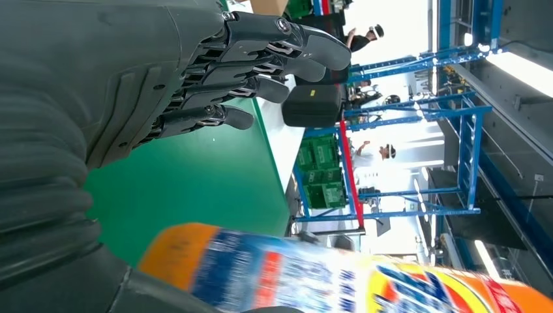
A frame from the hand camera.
In this image, is the surface at column 147, row 236 over 0.6 m away from the camera? Format: JSON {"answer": false}
